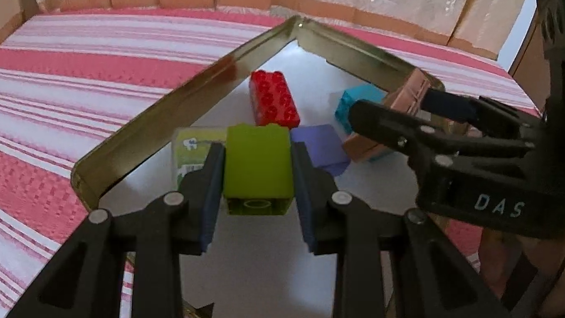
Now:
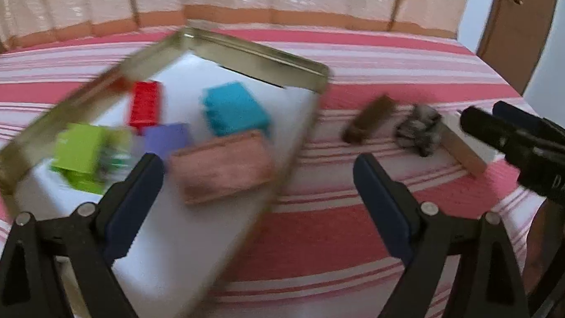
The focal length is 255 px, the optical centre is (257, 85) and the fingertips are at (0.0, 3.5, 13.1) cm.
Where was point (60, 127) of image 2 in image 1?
[168, 121]
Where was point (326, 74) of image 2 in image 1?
[443, 89]
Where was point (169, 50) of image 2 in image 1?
[278, 39]
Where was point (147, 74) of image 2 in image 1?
[258, 61]
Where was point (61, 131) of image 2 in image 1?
[180, 129]
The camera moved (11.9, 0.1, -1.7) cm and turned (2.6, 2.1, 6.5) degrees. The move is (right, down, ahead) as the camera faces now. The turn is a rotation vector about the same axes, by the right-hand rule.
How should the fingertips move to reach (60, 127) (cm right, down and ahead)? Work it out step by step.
In image 1: (168, 121)
Lens distortion: too large to triangulate
Depth by eye ~ 18.3 cm
Right of the camera ~ -18.3 cm
Down from the camera ~ 3.9 cm
From the fingertips = (right, down, depth) - fingertips = (-18.3, 3.9, 18.3) - (0.0, 3.5, 13.1) = (-18.3, 0.4, 5.2) cm
Between the fingers? no
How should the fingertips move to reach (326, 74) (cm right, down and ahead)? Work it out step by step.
In image 1: (443, 89)
Lens distortion: too large to triangulate
Depth by eye ~ 25.0 cm
Right of the camera ~ 7.0 cm
Down from the camera ~ -1.1 cm
From the fingertips = (right, down, depth) - fingertips = (7.0, -1.1, 25.0) - (0.0, 3.5, 13.1) = (7.0, -4.6, 11.9) cm
Between the fingers? no
